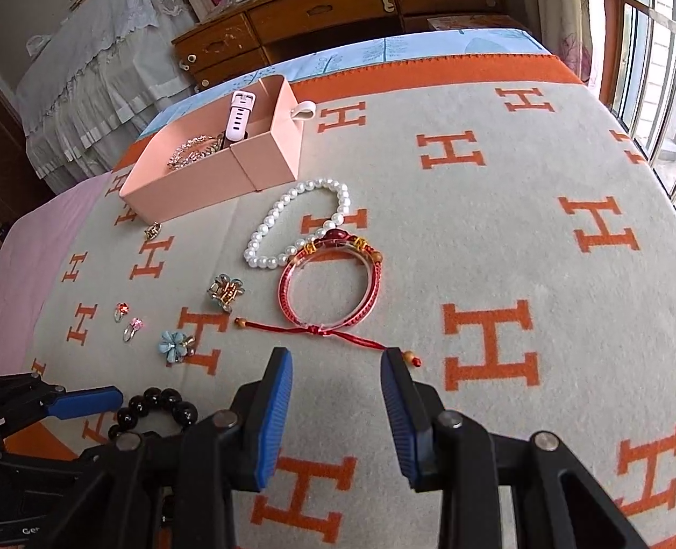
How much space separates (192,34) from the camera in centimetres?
87.9

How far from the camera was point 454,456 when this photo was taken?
0.066 meters

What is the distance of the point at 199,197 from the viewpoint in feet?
0.856

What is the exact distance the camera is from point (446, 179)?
0.204 metres

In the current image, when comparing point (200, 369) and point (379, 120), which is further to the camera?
point (379, 120)

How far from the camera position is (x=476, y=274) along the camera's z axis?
0.163 metres

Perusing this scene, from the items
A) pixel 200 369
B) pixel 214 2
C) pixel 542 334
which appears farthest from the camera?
pixel 214 2

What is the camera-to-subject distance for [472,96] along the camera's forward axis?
9.81 inches

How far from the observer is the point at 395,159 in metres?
0.229

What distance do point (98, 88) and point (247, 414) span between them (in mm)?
1631

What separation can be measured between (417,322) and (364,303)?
2.9cm

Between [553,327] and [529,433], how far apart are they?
2.07 inches

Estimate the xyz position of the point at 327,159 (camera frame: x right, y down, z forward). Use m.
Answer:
(-0.008, -0.092, 0.252)

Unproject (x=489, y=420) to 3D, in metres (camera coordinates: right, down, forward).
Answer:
(0.067, 0.064, 0.124)

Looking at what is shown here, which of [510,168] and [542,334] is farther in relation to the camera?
[510,168]

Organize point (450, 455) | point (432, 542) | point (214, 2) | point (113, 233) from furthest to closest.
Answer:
point (214, 2), point (113, 233), point (432, 542), point (450, 455)

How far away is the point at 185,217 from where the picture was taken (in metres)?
0.274

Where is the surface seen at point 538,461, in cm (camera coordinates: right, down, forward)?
(4.9, 4.6, 6.0)

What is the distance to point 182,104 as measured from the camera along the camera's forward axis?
493 mm

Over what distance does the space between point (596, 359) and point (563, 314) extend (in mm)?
30

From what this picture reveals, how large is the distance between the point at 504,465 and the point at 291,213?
203 mm

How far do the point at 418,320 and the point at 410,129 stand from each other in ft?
0.538

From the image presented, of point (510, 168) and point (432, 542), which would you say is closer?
point (432, 542)
